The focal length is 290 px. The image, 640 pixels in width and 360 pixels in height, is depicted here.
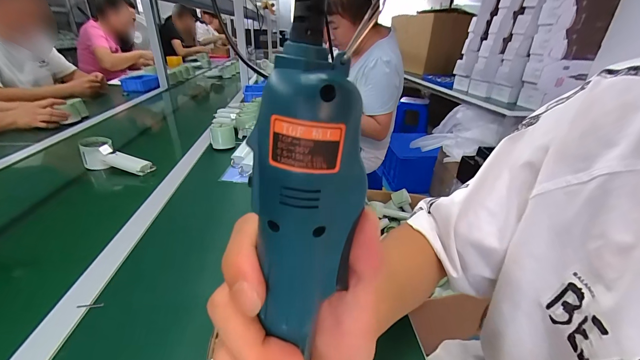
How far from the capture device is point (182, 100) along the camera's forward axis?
2414 mm

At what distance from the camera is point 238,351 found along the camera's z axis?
0.407ft

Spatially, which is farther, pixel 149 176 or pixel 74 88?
pixel 74 88

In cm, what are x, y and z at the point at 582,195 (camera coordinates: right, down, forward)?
(20.5, 1.2, 22.5)

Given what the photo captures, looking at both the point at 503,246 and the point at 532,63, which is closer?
the point at 503,246

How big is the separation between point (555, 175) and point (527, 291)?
0.372 feet

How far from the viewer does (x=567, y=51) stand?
3.644 ft

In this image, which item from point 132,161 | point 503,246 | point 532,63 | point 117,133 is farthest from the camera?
point 117,133

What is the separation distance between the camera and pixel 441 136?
1.72 meters

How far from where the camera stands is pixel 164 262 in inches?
17.13

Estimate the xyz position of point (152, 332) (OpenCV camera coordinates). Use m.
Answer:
(-0.188, 0.172, 0.322)

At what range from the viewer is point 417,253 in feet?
1.06

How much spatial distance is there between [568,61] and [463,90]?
0.47m

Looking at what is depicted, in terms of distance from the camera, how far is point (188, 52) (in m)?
2.46

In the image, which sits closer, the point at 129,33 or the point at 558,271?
the point at 558,271

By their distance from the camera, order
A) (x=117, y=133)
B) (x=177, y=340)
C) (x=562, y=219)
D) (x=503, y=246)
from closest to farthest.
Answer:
(x=562, y=219) < (x=503, y=246) < (x=177, y=340) < (x=117, y=133)

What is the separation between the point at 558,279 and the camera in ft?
0.81

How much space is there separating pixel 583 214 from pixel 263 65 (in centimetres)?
183.6

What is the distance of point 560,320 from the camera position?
24.9 cm

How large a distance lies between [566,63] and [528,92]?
0.553 feet

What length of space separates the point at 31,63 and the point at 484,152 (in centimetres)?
216.2

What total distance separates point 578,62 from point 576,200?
4.320ft

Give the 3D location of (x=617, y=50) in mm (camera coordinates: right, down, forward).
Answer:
(1355, -593, 1308)
